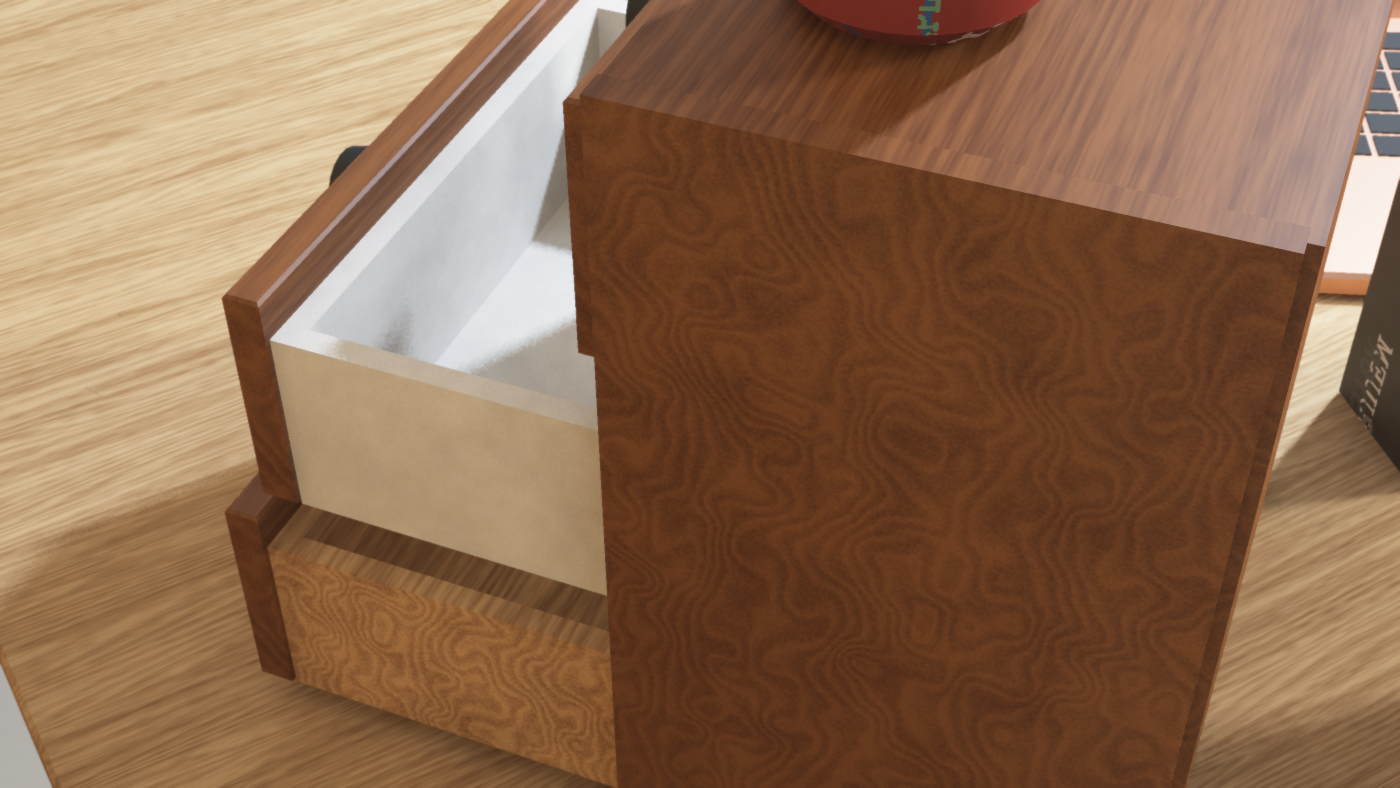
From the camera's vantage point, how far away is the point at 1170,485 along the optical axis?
0.42m

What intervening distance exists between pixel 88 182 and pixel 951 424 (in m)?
0.57

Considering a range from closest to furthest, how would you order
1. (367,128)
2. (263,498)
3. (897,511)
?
(897,511)
(263,498)
(367,128)

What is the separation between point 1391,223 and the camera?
705mm

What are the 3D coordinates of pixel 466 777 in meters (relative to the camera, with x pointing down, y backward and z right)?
(0.125, -0.621, -0.076)

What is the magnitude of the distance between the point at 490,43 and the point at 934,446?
25.9cm

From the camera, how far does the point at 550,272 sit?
65.8 cm

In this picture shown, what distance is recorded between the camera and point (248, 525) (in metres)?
0.59

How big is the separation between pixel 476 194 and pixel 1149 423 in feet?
0.91

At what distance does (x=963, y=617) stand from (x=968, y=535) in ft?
0.09

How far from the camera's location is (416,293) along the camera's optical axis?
1.956ft

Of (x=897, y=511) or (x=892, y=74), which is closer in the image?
(x=892, y=74)

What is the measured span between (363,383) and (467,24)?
0.49 meters

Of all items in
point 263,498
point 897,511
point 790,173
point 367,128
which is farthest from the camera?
point 367,128

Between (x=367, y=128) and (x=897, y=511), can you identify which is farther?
(x=367, y=128)

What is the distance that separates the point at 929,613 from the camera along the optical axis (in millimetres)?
476

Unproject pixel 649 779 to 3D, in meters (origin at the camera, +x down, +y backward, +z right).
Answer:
(0.115, -0.568, -0.015)

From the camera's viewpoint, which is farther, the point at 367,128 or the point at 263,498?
the point at 367,128

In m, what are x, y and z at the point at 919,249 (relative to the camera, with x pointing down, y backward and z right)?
(-0.031, -0.407, 0.047)

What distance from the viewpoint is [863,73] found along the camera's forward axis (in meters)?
0.42

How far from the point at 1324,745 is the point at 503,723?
27.0 centimetres

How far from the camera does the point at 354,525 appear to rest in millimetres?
634

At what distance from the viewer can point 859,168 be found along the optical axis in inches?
15.76
